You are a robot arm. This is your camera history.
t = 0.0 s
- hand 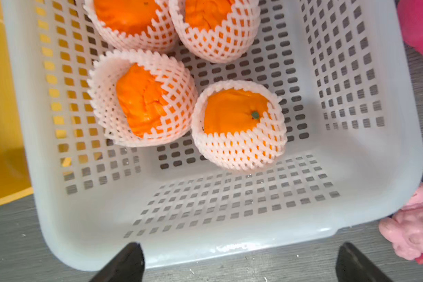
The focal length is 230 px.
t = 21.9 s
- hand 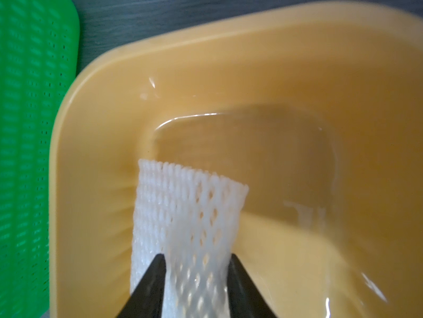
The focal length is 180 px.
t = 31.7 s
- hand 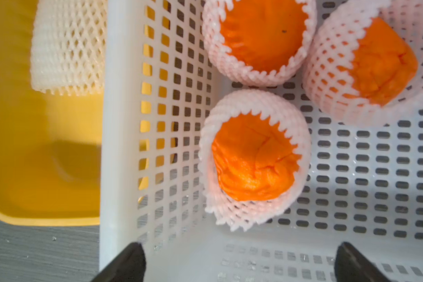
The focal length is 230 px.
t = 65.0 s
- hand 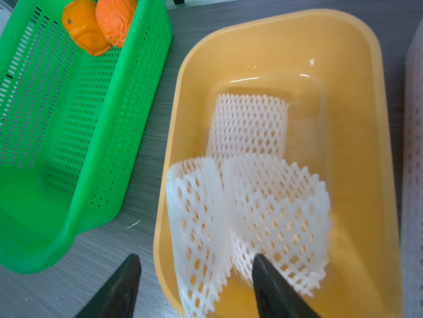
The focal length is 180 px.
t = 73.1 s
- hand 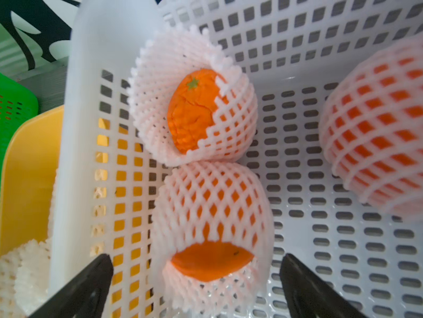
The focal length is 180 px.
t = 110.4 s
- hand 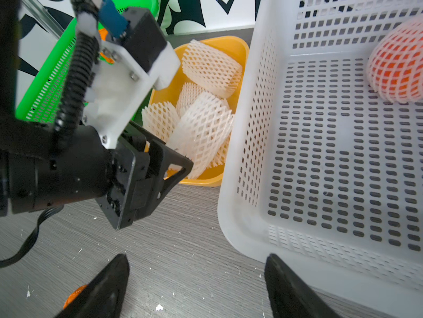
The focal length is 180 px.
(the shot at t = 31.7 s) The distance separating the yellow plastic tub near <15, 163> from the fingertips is 236 millimetres.
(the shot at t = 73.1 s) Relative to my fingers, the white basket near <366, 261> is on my right.
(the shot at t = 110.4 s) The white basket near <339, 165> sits 240 millimetres from the camera.
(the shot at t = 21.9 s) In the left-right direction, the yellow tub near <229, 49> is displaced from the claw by 11 millimetres right.
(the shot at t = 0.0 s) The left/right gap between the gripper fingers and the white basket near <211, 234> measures 24 millimetres left.
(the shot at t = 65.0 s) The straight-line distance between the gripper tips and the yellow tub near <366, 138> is 145 millimetres.
